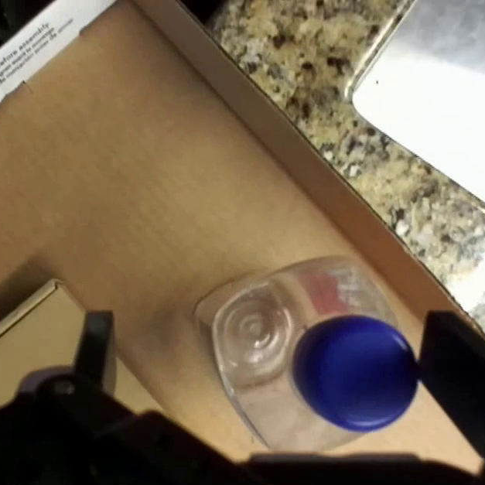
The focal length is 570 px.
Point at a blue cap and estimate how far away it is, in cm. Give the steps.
Pixel: (356, 373)
Opposite edges: (339, 426), (371, 318)
Size in the image = √((371 − 339)² + (426 − 318)²) = 113 px
True size ≈ 2.9 cm
Depth = focal length × true size ÷ size in the image = 570 × 2.9 ÷ 113 = 14.6 cm
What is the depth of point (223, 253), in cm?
32.9
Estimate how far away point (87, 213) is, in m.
0.33
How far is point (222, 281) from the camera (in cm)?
32.8
